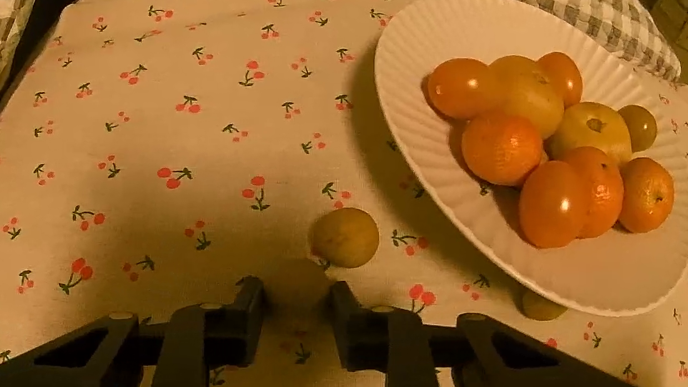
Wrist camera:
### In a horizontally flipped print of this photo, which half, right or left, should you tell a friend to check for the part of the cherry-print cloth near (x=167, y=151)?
Right

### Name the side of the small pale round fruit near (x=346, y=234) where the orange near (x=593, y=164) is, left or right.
Right

